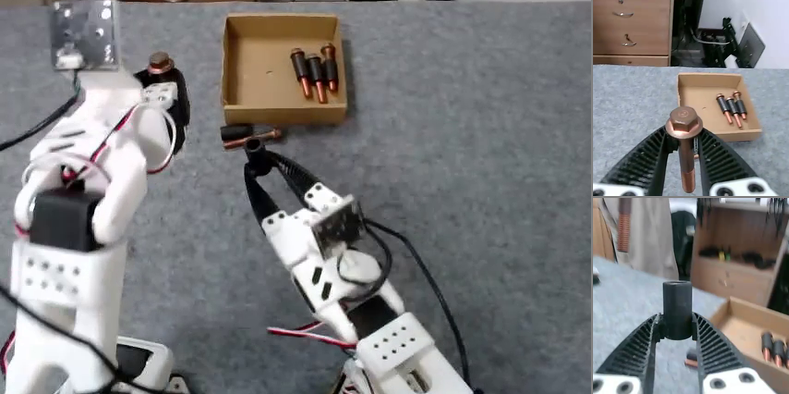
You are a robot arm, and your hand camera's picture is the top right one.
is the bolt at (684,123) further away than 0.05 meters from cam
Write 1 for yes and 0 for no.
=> 1
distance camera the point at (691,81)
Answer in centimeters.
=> 46.8 centimeters
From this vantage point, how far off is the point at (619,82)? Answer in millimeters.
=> 507 millimeters
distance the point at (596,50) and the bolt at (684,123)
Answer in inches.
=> 49.4 inches
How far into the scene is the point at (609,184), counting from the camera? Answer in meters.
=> 0.078 meters
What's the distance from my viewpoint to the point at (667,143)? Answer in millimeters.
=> 119 millimeters
